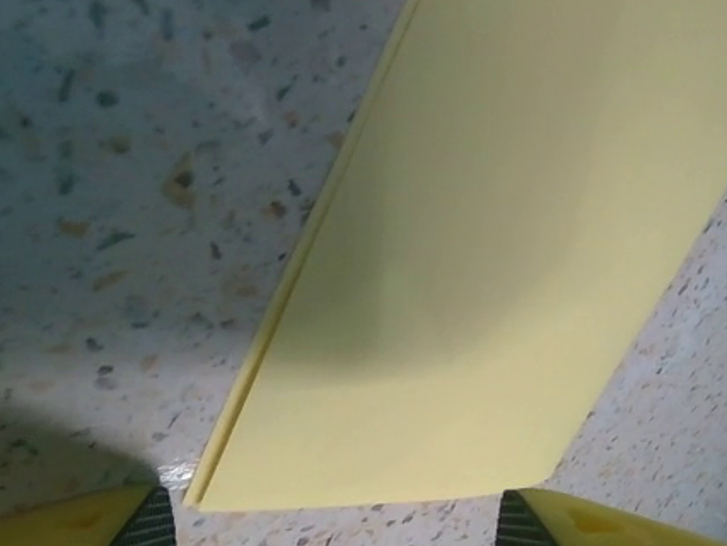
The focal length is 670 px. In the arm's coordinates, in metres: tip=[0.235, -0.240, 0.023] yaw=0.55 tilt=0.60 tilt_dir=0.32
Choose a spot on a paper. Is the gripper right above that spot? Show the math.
Paper: pixel (608, 26)
Where the gripper would land: (284, 451)
Gap right in the image ≈ 0.056 m
Gap up in the image ≈ 0.056 m
Image right, in the arm's axes = (cos(yaw), sin(yaw)) = (cos(0.55), sin(0.55)) = (0.853, 0.523)
Image up, in the arm's axes = (-sin(yaw), cos(yaw)) = (-0.523, 0.853)
Move = gap right × image right + gap up × image up = 0.056 × (0.853, 0.523) + 0.056 × (-0.523, 0.853) = (0.018, 0.077) m
Goal = tip + move = (0.235, -0.240) + (0.018, 0.077) = (0.253, -0.163) m
Distance to move = √(0.018² + 0.077²) = 0.079 m
Lined up (within 0.02 m)? 0.079 ≥ 0.02, so no
